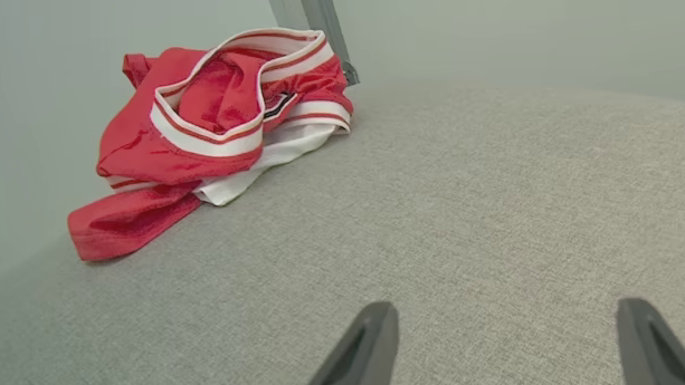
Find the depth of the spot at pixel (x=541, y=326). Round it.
That's 23 centimetres.

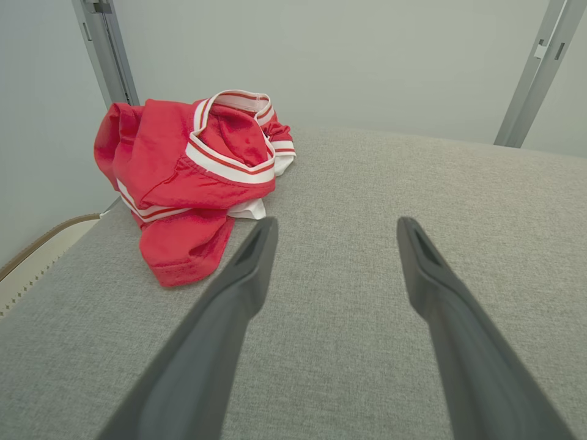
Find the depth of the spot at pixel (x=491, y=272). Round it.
That's 23 centimetres.

